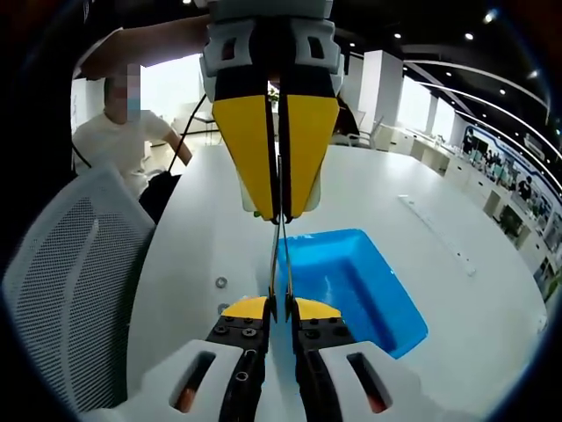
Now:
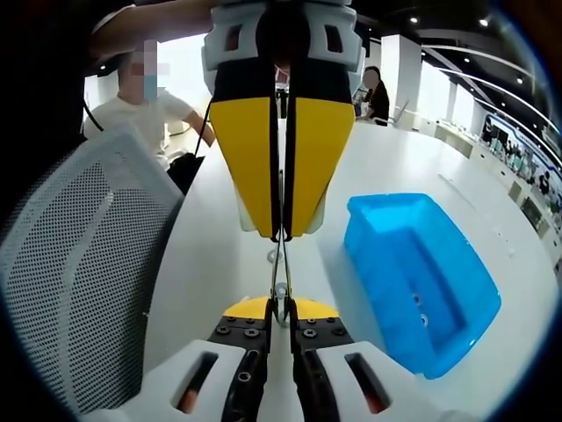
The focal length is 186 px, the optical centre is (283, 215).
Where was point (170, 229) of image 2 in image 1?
[146, 250]
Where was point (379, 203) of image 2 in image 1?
[306, 241]
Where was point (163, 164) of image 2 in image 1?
[142, 184]
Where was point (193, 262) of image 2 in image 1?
[161, 284]
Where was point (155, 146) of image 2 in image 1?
[136, 165]
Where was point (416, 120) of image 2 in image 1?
[395, 134]
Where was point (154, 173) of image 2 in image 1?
[131, 206]
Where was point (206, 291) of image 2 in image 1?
[170, 306]
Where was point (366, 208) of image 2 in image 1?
[293, 246]
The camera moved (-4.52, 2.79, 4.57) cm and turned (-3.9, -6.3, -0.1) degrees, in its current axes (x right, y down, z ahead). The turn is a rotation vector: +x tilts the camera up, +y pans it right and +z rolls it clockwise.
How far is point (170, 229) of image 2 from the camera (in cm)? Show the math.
In image 1: (146, 250)
Lens distortion: too large to triangulate
Depth ≈ 23.1 cm
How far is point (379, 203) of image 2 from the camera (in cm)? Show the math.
In image 1: (306, 241)
Lens distortion: too large to triangulate
Depth ≈ 16.8 cm
